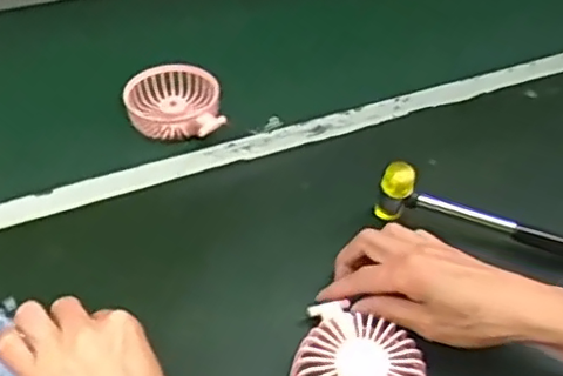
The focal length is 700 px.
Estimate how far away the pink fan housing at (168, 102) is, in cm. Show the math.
Edges: (122, 99), (220, 99)
True size ≈ 9.9 cm
Size in the image = 220 − 122 = 98 px
Depth = focal length × true size / size in the image = 700 × 9.9 / 98 = 70.7 cm
